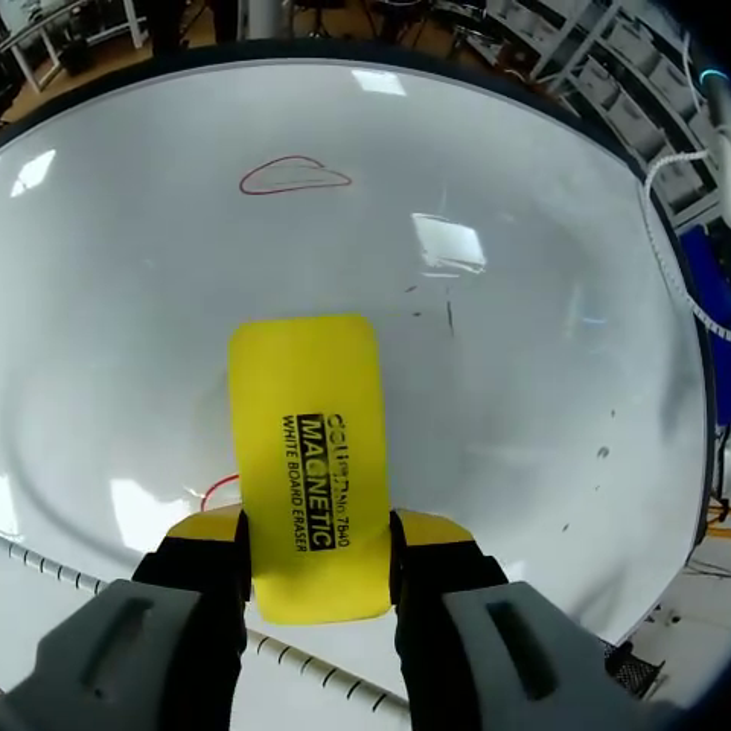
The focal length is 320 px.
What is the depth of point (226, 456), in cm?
12.3
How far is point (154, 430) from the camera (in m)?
0.122
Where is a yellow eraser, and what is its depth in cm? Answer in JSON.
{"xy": [303, 373], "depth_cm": 9.8}
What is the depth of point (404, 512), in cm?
9.7
